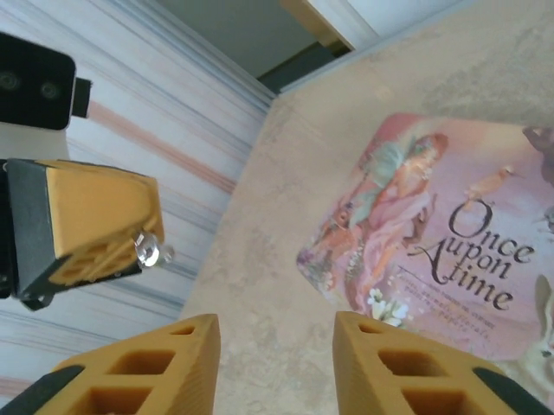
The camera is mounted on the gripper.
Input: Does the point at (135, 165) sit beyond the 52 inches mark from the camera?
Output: no
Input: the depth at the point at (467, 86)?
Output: around 15.1 inches
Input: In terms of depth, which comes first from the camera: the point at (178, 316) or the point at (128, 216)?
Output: the point at (128, 216)
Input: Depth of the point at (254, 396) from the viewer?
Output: around 16.8 inches
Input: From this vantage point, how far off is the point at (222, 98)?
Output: around 32.3 inches
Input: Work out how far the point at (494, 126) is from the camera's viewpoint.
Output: around 9.3 inches
